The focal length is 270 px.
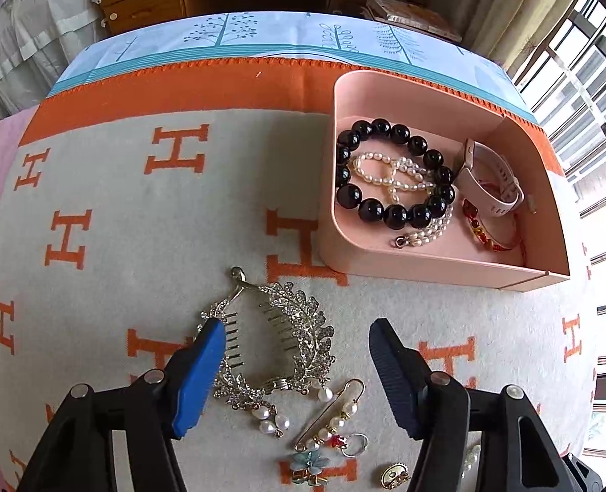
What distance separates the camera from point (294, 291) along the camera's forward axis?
14.8 centimetres

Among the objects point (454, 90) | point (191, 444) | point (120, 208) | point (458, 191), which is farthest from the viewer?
point (454, 90)

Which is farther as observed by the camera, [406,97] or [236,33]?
[236,33]

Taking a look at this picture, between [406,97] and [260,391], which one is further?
[406,97]

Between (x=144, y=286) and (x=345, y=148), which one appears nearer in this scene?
(x=144, y=286)

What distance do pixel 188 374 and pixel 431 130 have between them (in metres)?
0.229

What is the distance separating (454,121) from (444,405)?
0.664 ft

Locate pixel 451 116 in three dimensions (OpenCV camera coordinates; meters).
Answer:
(0.116, -0.101, 0.173)

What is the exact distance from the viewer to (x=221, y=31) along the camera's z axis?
23.0 cm

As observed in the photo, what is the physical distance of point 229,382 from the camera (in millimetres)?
127

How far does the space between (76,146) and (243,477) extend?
0.925 ft

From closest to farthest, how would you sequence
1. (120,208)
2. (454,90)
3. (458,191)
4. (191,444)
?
(191,444) < (120,208) < (458,191) < (454,90)

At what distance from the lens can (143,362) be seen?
0.416ft

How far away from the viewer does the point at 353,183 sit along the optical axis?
17.1 centimetres

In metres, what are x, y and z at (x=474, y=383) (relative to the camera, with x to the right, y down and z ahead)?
(0.115, 0.091, 0.139)

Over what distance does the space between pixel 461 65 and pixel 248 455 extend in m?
0.453

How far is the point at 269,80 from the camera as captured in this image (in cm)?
20.0

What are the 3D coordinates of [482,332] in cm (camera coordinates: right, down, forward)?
(12.4, 5.8, 15.1)

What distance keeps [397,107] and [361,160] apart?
0.055 m

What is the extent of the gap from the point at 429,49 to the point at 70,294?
17.61 inches

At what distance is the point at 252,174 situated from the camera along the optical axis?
16.9 centimetres

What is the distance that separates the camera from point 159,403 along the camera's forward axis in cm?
6.2

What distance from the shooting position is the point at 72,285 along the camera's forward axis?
0.134 meters
